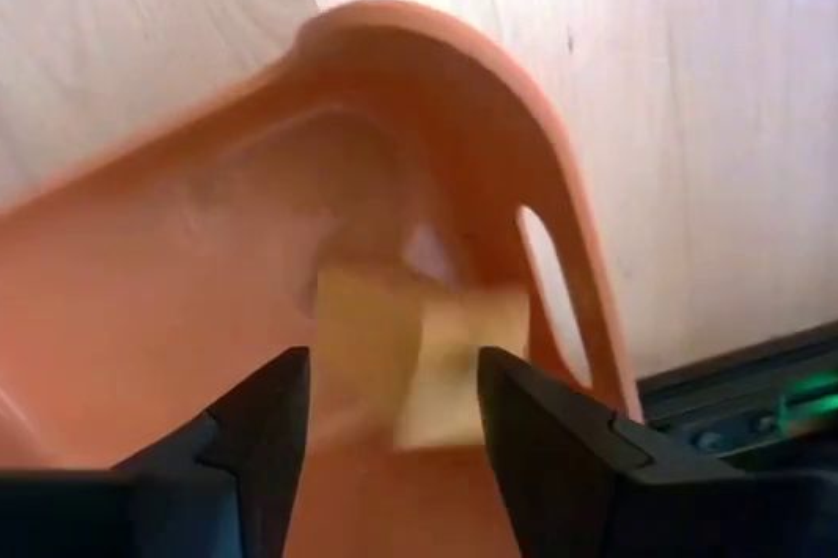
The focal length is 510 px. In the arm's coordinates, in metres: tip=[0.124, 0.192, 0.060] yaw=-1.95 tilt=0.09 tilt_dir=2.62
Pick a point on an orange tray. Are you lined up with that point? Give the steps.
Orange tray: pixel (123, 307)
Spot straight below the gripper: (390, 335)
Error right in the picture ≈ -0.089 m
Error up in the picture ≈ -0.023 m, ignoring height (the point only appears above the landing spot because of the viewpoint)
Picture right, in the arm's axes = (cos(yaw), sin(yaw)) = (cos(-1.95), sin(-1.95)) = (-0.370, -0.929)
Picture up, in the arm's axes = (-sin(yaw), cos(yaw)) = (0.929, -0.370)
Move = error right * picture right + error up * picture up = -0.089 * (-0.370, -0.929) + (-0.023) * (0.929, -0.370) = (0.012, 0.091) m
New position = tip + move = (0.124, 0.192) + (0.012, 0.091) = (0.136, 0.283) m
Distance to move = sqrt(0.012^2 + 0.091^2) = 0.092 m
Lined up (within 0.02 m)? 0.092 >= 0.02, so no
